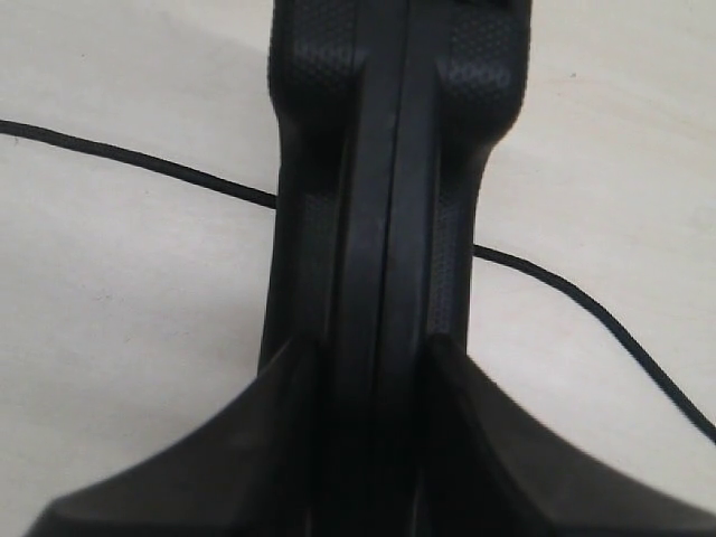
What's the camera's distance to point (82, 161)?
31.5 cm
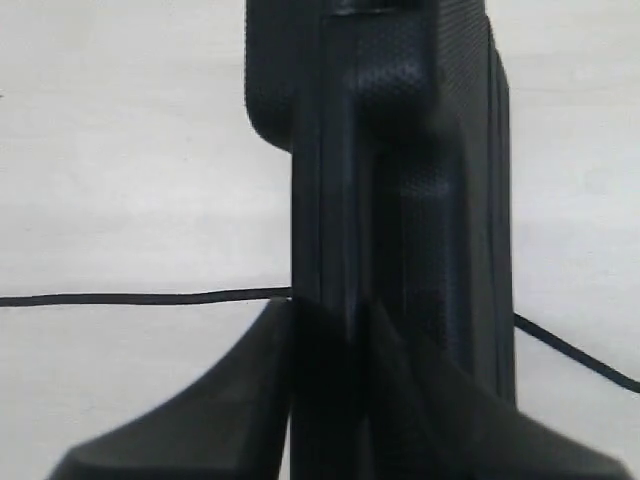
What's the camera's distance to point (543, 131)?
32.0 cm
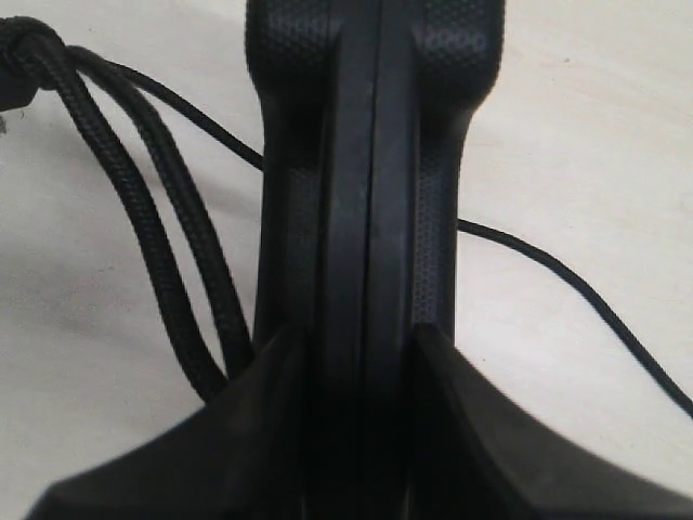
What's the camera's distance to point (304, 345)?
10.6 cm
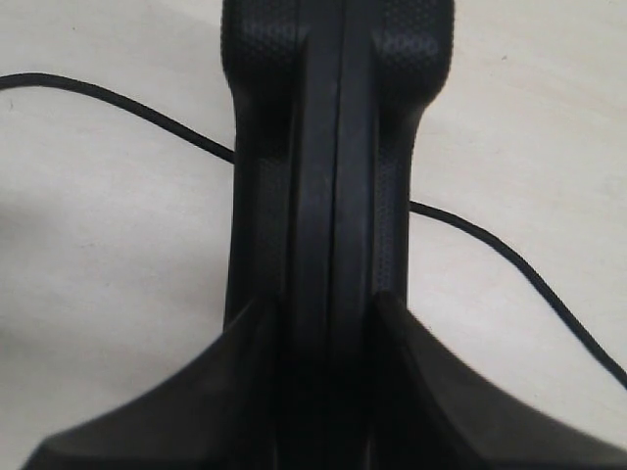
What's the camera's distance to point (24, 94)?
31.1 cm
